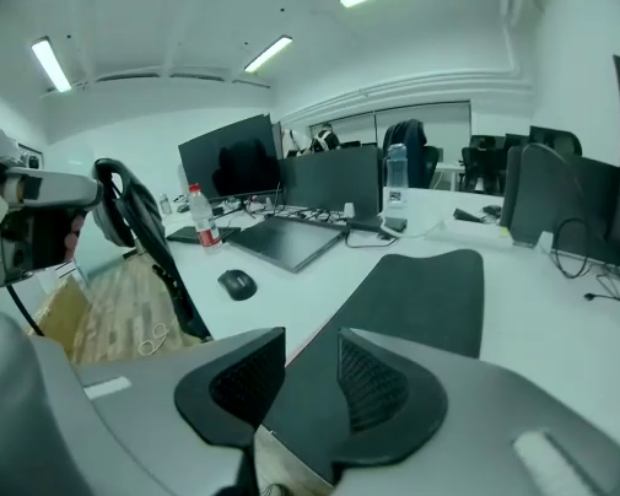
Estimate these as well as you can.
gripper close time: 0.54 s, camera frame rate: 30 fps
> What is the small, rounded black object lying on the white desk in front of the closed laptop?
A computer mouse.
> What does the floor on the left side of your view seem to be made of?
It seems to be made of wood or wood-look planks.
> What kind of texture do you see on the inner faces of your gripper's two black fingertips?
They have a fine, grid-like textured surface.
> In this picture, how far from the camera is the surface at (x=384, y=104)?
It's 2.698 m away.
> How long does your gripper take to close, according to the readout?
0.54 s
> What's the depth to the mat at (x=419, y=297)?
0.286 m or so.
